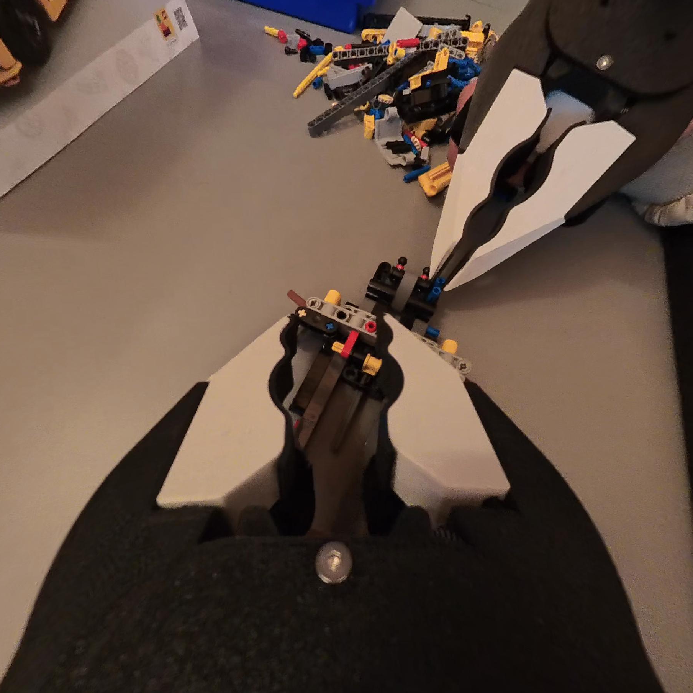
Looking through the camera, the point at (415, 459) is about 71 mm away.
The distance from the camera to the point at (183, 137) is 232 mm.
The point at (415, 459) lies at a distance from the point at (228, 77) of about 350 mm.
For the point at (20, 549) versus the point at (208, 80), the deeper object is the point at (208, 80).
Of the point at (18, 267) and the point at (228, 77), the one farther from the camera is the point at (228, 77).
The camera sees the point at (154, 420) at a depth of 149 mm.
